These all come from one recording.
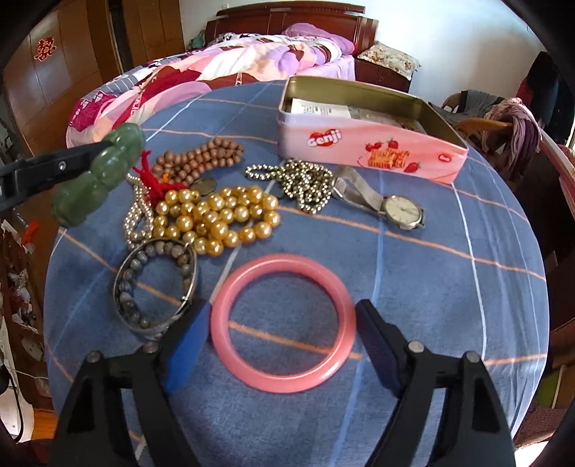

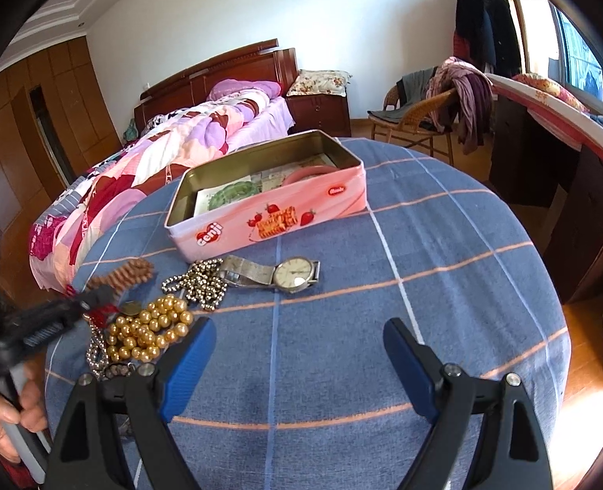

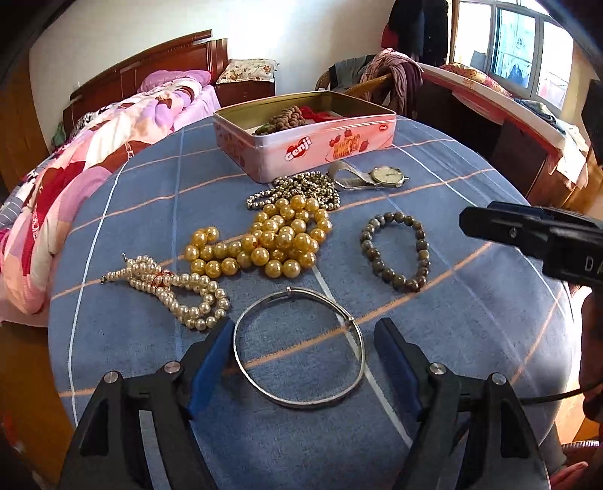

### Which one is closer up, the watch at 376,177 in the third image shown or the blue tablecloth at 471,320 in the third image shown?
The blue tablecloth.

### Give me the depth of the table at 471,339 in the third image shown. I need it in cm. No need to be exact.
11 cm.

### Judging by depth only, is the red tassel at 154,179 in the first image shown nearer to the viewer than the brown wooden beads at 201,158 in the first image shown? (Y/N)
Y.

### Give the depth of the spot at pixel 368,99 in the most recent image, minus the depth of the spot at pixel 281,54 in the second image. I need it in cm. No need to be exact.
-69 cm.

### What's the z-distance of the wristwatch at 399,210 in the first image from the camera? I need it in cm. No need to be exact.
15 cm.

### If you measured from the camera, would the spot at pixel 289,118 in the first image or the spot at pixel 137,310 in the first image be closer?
The spot at pixel 137,310 in the first image.

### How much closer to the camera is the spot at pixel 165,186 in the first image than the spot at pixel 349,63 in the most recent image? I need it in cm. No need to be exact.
94 cm.

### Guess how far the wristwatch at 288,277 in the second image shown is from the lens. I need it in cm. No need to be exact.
18 cm.

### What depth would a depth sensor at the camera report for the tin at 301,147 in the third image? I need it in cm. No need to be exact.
20 cm.

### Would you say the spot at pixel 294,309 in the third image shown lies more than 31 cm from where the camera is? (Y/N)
N.

